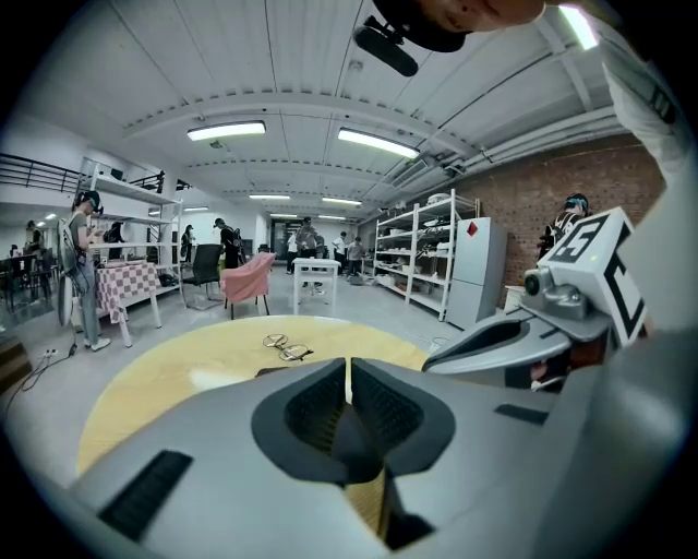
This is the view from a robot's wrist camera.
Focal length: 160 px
Point x=425, y=232 — depth?
Answer: I'd say 2.7 metres.
Point x=473, y=151 — depth?
Answer: I'd say 1.9 metres.
Point x=206, y=295 — depth?
Answer: I'd say 2.6 metres.
